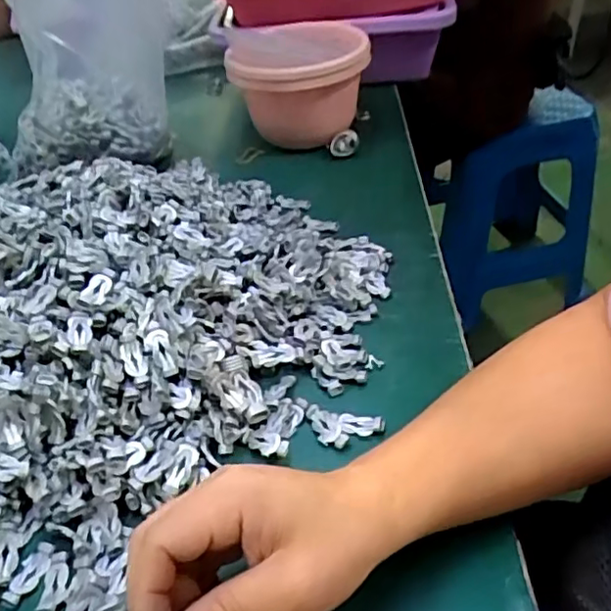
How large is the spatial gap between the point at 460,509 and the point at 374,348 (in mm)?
151

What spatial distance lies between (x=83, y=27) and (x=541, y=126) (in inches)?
29.20

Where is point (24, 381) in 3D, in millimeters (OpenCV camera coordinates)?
(-165, 45, 358)

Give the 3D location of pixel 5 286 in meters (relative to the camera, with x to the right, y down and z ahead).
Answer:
(-0.199, -0.013, 0.403)

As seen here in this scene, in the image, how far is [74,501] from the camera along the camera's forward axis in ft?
1.102

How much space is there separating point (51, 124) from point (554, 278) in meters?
1.064

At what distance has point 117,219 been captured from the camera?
44.0 centimetres

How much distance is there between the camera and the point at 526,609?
0.935 feet

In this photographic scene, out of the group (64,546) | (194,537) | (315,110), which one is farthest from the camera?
(315,110)

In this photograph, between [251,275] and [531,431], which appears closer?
[531,431]

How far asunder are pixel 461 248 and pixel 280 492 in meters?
1.061

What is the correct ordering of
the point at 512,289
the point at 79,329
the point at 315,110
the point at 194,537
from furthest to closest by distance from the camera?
the point at 512,289, the point at 315,110, the point at 79,329, the point at 194,537

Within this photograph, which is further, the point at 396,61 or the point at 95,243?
the point at 396,61

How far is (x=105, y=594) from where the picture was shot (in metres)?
0.305

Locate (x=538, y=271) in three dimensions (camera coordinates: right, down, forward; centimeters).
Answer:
(49.3, -7.2, 129.0)

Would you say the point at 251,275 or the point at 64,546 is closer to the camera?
the point at 64,546

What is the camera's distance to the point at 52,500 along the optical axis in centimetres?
33.5

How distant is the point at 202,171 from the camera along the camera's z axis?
0.560 meters

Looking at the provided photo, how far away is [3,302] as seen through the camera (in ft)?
1.286

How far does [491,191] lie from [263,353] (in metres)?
0.839

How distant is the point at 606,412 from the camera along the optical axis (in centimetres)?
30.1

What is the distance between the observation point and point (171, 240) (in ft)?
1.473

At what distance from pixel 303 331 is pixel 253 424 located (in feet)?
0.258
